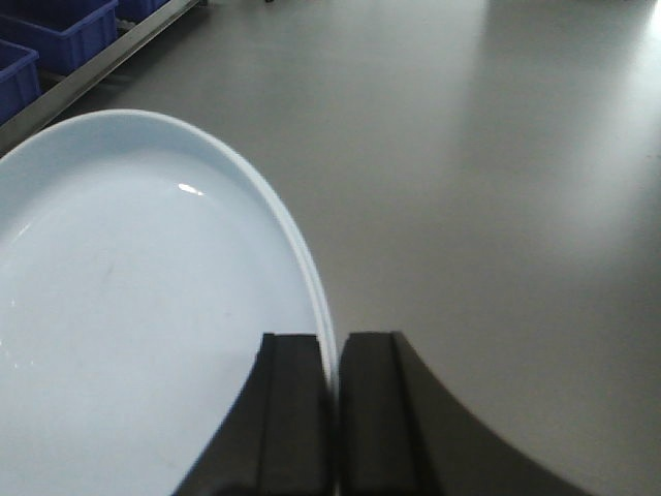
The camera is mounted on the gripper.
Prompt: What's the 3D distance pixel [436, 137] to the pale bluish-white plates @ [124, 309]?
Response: roughly 6.0 ft

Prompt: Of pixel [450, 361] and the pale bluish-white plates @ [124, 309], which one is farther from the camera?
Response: pixel [450, 361]

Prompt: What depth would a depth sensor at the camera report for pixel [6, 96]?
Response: That's 5.2 ft.

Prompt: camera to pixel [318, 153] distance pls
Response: About 6.0 ft from the camera.

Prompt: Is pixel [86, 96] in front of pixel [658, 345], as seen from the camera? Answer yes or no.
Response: No.

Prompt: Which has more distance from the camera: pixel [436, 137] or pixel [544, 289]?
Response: Pixel [436, 137].

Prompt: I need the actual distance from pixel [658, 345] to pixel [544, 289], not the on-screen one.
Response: 0.9 ft or so.

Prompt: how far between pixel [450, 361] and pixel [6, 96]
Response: I get 5.0 ft.

